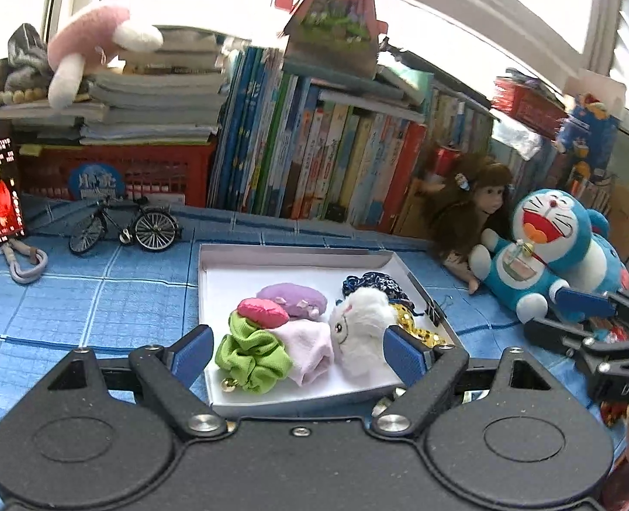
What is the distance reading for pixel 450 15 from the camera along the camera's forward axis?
552 mm

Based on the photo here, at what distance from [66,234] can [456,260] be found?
2.182 ft

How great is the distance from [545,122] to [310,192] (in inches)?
24.90

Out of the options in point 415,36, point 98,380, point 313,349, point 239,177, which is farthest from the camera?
point 415,36

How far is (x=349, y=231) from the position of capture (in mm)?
600

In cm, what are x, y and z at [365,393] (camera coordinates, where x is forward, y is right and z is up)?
(29.1, 5.0, -13.4)

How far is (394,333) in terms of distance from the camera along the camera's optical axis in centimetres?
13.1

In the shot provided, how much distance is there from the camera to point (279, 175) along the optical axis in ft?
1.798

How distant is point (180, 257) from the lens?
1.384 feet

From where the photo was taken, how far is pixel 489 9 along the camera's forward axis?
1.726 ft

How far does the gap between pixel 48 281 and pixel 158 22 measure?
392mm

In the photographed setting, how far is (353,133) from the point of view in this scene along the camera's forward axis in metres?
0.547

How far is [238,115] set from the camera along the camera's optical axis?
0.442 metres

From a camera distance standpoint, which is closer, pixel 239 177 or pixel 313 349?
pixel 313 349

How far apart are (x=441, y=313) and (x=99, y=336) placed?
1.358 ft

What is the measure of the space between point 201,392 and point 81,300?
0.185 metres

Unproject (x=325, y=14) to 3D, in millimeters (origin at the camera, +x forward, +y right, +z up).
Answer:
(451, 24, 424)

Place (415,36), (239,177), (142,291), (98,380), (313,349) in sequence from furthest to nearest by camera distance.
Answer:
(415,36), (239,177), (142,291), (313,349), (98,380)

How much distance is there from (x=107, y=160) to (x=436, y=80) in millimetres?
609

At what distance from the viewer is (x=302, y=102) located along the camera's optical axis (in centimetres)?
47.8

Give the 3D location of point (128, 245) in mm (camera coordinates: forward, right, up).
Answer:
(414, -271, 14)

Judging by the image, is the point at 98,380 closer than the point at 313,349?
Yes

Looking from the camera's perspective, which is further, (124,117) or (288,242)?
(288,242)
